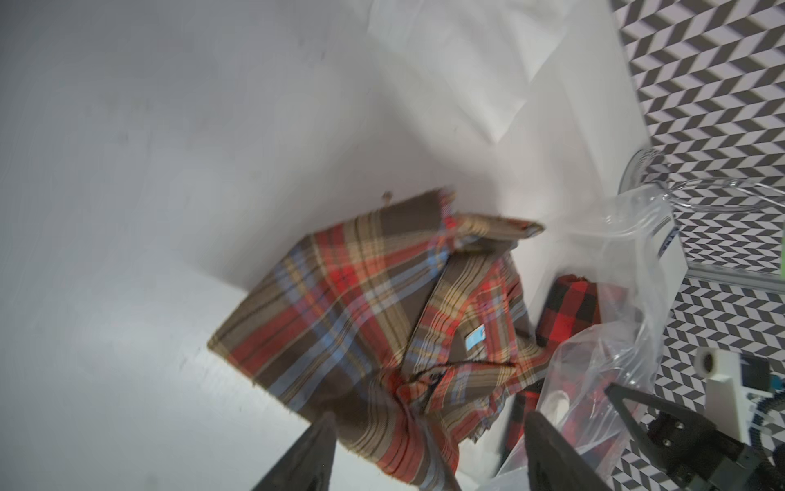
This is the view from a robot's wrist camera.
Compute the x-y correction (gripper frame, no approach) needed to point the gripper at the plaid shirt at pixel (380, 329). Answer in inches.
0.6 inches left; 2.9 inches down
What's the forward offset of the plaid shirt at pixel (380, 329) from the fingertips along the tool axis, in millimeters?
approximately 116 millimeters
